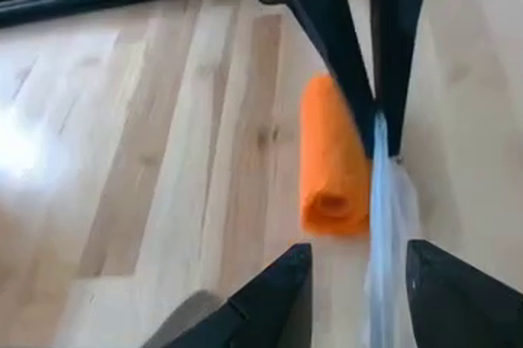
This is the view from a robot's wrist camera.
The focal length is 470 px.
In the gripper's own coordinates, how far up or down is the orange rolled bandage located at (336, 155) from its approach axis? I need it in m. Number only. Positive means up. -0.026
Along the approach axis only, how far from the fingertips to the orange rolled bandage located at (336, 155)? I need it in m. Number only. 0.171
